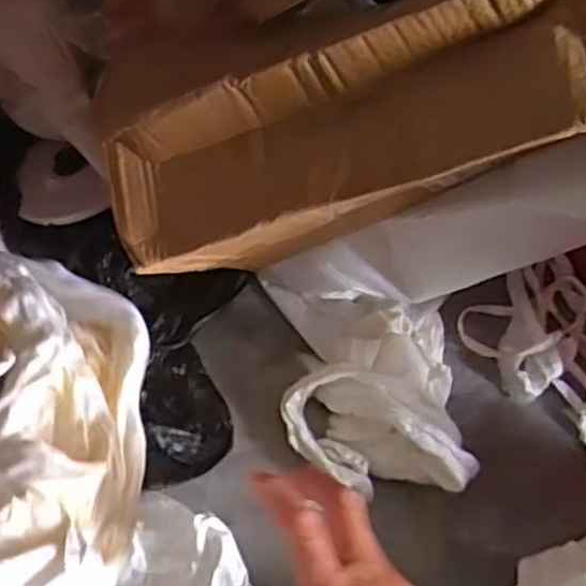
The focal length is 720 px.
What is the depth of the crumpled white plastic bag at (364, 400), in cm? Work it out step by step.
Edges: (369, 294), (369, 499)
Physical size: about 19.3 cm
Size in pixels = 499 - 294 = 205 px
Distance = focal length * physical size / size in pixels = 720 * 19.3 / 205 = 67.8 cm
